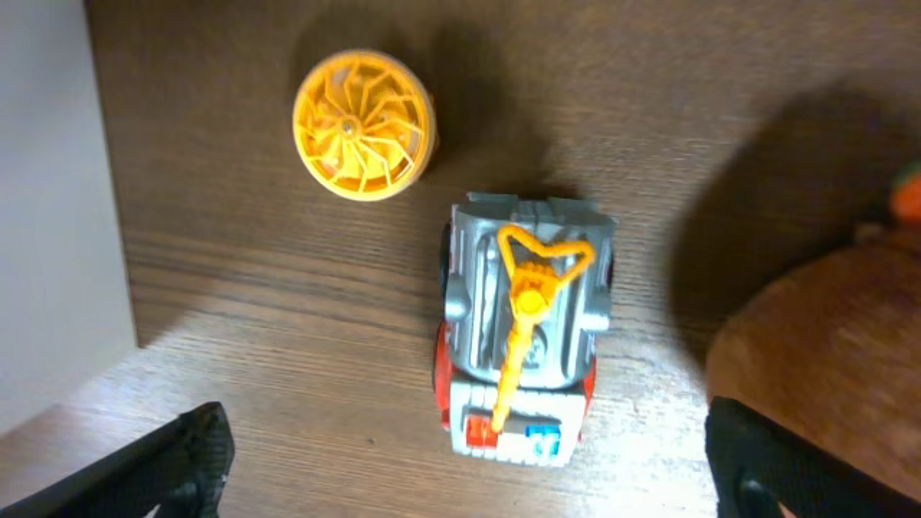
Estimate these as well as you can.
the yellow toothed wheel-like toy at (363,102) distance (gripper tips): 0.118 m.
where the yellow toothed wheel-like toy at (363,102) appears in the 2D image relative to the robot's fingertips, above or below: Above.
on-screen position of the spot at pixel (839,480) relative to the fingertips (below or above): Below.
